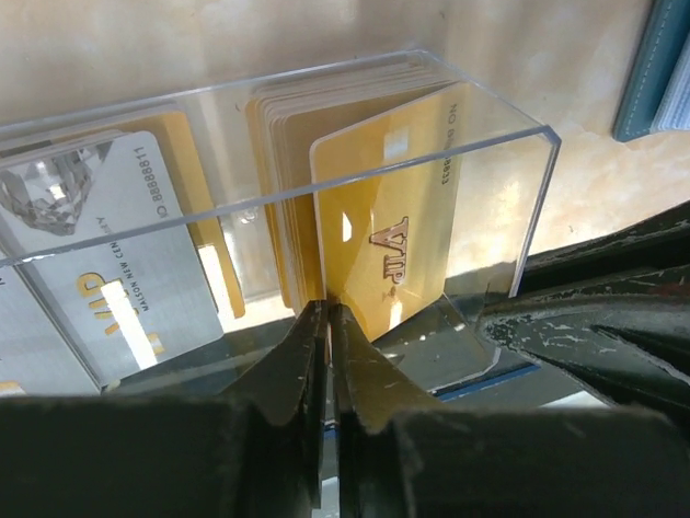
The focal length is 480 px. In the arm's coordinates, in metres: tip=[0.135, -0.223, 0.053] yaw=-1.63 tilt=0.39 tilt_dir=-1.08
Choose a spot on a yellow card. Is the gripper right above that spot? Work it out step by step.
Yellow card: pixel (386, 214)
Going straight down, the gripper lands at: (290, 238)
Gap right in the picture ≈ 0.021 m
Gap up in the picture ≈ 0.028 m
Picture right, in the arm's axes = (cos(yaw), sin(yaw)) = (cos(-1.63), sin(-1.63)) = (-0.059, -0.998)
Picture up, in the arm's axes = (-sin(yaw), cos(yaw)) = (0.998, -0.059)
Move = gap right * picture right + gap up * picture up = 0.021 * (-0.059, -0.998) + 0.028 * (0.998, -0.059) = (0.027, -0.023) m
Target = tip + move = (0.135, -0.223) + (0.027, -0.023) = (0.162, -0.246) m
Length of the move = sqrt(0.027^2 + (-0.023)^2) = 0.035 m
Lined up (within 0.02 m)? 0.035 >= 0.02, so no
